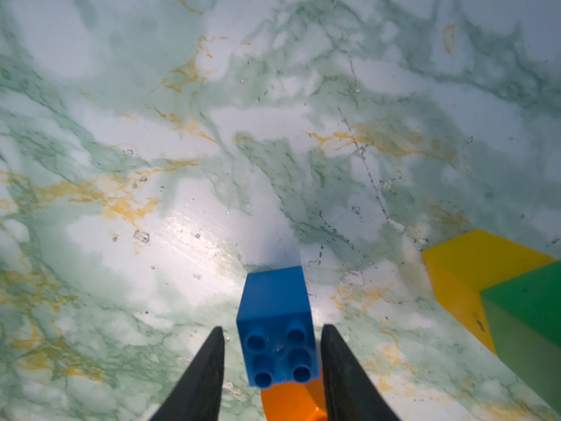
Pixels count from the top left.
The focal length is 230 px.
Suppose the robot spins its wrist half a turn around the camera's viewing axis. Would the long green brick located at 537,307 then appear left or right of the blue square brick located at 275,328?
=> left
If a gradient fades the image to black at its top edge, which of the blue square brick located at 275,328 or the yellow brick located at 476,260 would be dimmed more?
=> the yellow brick
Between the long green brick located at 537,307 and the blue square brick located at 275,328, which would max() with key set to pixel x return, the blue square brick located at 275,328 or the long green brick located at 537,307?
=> the long green brick
